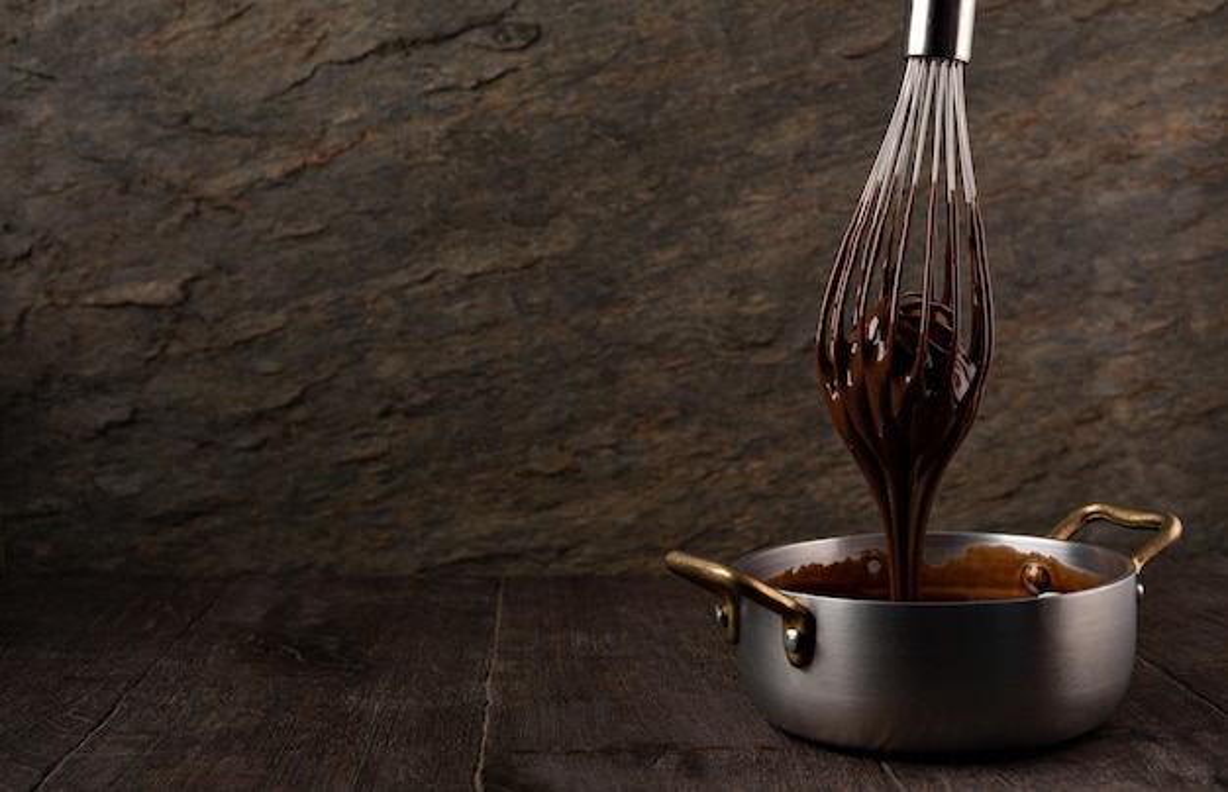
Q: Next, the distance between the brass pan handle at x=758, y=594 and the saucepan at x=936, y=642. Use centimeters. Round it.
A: 7 centimeters
